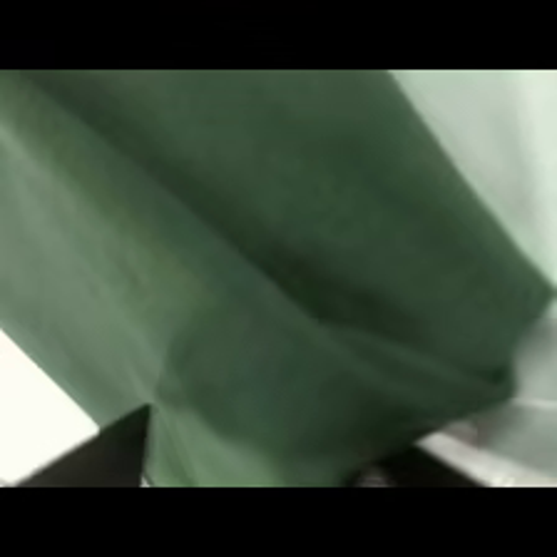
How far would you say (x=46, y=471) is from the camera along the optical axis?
0.455 feet

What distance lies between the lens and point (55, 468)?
0.460ft

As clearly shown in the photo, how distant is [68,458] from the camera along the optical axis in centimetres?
14.4
